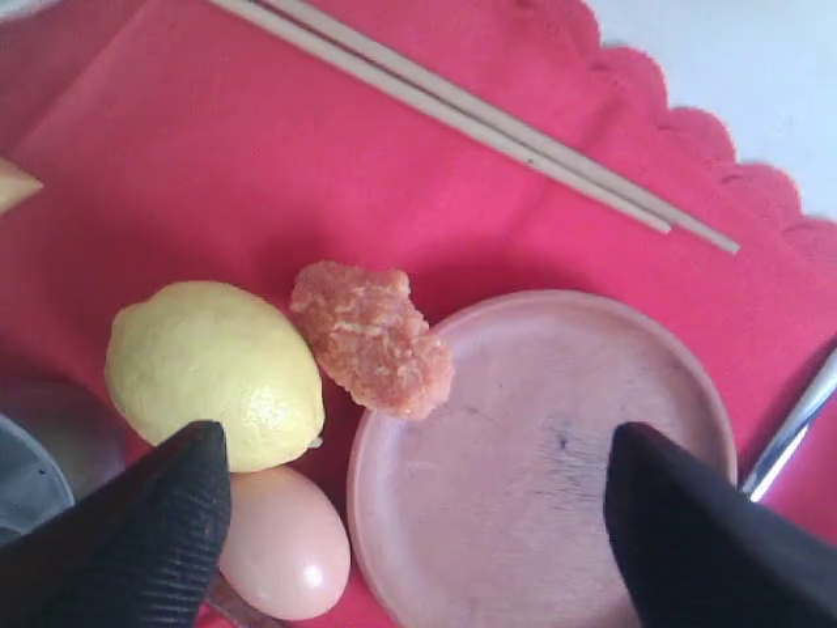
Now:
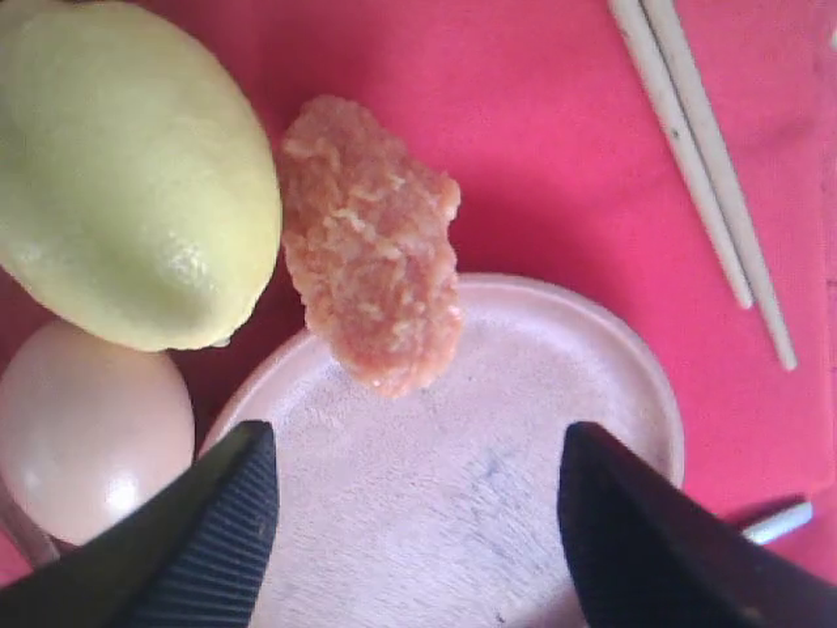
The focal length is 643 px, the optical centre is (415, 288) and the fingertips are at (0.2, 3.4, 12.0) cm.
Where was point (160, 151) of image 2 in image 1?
[216, 348]
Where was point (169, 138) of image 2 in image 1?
[218, 338]
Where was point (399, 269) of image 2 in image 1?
[384, 338]
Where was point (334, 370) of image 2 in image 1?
[404, 428]
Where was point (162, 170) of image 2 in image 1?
[222, 358]
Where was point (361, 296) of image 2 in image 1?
[373, 365]
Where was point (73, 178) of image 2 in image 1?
[181, 386]
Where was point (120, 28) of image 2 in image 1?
[172, 297]
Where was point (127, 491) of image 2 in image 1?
[312, 565]
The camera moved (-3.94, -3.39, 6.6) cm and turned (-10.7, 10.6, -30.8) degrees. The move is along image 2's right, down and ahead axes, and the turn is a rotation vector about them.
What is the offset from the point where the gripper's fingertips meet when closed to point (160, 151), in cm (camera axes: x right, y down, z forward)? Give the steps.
Match in image 1: (216, 348)
Lens distortion: small
With the camera's turn undone = (216, 348) rotated by (10.7, -10.6, 30.8) degrees = (107, 78)
Disparity in y = 78 - 151 = -73 px
Pixels from centre = 78 - 288 = -210 px
Depth = (focal length * move down - pixels from centre * move ahead) / disparity = (643 * (-3.39) - (-210) * 6.6) / (-73) = (-2179.77 - (-1386)) / (-73) = -793.77 / (-73) = 10.9 cm
Right of the camera = (x - centre x) * depth / focal length = (160 - 415) * 10.9 / 643 = -4.3 cm
Down from the camera = (y - centre y) * depth / focal length = (151 - 288) * 10.9 / 643 = -2.3 cm
Offset = (right, down, depth) - fingertips = (-4.3, -2.3, 10.9) - (0.2, 3.4, 12.0) = (-4.5, -5.7, -1.1) cm
Would the fingertips close on that exact spot? no
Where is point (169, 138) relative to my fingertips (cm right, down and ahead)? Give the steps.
Match in image 1: (218, 338)
Lens distortion: small
With the camera's turn undone = (218, 338) rotated by (10.7, -10.6, 30.8) degrees = (114, 70)
Disparity in y = 70 - 138 = -68 px
Pixels from centre = 70 - 288 = -218 px
Depth = (focal length * move down - pixels from centre * move ahead) / disparity = (643 * (-3.39) - (-218) * 6.6) / (-68) = (-2179.77 - (-1438.8)) / (-68) = -740.97 / (-68) = 10.9 cm
Right of the camera = (x - centre x) * depth / focal length = (169 - 415) * 10.9 / 643 = -4.2 cm
Down from the camera = (y - centre y) * depth / focal length = (138 - 288) * 10.9 / 643 = -2.5 cm
Offset = (right, down, depth) - fingertips = (-4.2, -2.5, 10.9) - (0.2, 3.4, 12.0) = (-4.4, -5.9, -1.1) cm
Would the fingertips close on that exact spot? no
